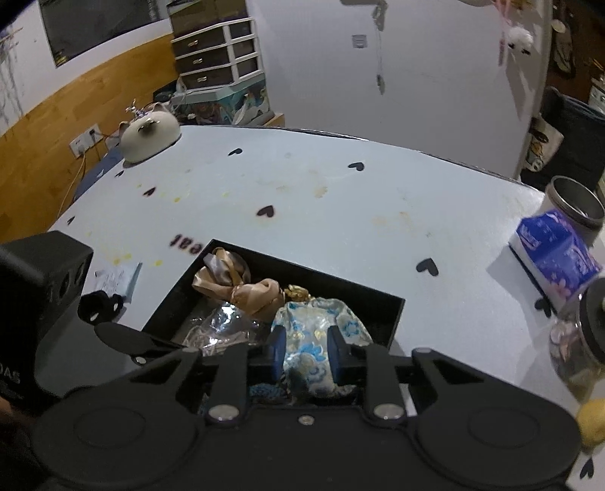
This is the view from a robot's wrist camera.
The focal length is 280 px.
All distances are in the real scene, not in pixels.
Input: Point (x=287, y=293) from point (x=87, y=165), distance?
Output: Roughly 137.4 centimetres.
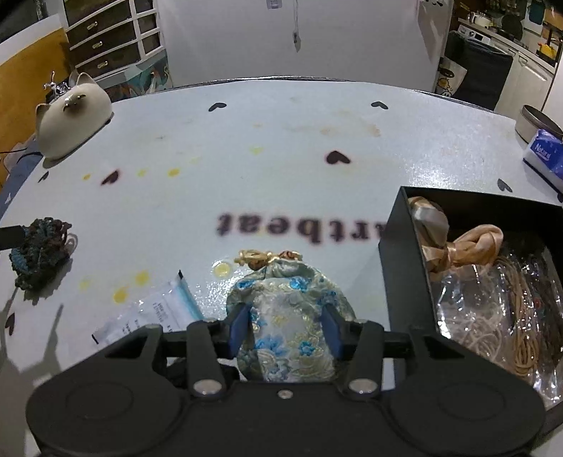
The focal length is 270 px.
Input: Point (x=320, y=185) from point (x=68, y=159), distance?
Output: Roughly 46.2 centimetres.
